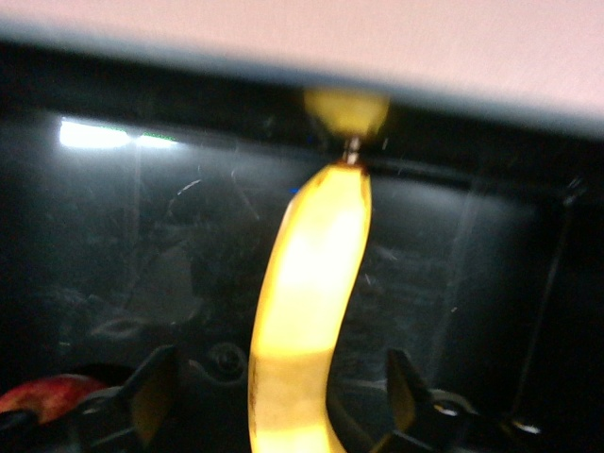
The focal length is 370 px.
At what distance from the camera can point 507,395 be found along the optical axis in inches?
7.26

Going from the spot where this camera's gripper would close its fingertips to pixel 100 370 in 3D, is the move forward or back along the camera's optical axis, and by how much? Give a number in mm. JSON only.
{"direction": "forward", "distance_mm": 21}

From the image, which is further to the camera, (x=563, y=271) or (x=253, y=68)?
(x=563, y=271)

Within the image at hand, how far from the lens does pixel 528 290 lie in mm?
176

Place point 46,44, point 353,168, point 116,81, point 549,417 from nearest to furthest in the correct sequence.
point 46,44, point 116,81, point 353,168, point 549,417

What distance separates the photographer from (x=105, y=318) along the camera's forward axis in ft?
0.595

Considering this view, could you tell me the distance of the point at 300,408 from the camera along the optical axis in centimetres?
14.5

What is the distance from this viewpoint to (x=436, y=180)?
169 mm

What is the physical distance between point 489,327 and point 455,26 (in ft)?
0.462

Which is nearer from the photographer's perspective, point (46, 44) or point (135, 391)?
point (46, 44)

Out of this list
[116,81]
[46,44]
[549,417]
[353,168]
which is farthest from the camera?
[549,417]

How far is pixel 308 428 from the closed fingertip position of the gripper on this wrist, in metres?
0.028

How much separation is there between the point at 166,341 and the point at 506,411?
17.6 cm

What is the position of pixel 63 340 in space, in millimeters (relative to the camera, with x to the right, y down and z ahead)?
(-122, 56, 184)

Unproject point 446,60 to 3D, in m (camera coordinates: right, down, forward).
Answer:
(0.063, -0.075, 0.161)

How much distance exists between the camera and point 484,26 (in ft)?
0.519

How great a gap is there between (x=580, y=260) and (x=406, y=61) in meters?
0.120

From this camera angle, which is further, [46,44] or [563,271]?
[563,271]

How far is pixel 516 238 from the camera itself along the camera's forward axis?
17.2 centimetres

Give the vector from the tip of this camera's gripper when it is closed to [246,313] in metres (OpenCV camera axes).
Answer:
(-0.018, -0.022, 0.015)

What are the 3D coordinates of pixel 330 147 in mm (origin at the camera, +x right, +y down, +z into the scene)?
(12, -37, 165)

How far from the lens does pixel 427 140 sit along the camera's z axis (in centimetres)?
13.1

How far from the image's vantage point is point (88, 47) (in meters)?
0.090

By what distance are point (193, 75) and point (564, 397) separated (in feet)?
0.657

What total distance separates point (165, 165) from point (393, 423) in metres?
0.172

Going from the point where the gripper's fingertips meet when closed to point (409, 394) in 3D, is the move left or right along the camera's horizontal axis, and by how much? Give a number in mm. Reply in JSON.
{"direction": "right", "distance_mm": 44}

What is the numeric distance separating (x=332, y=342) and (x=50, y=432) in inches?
3.67
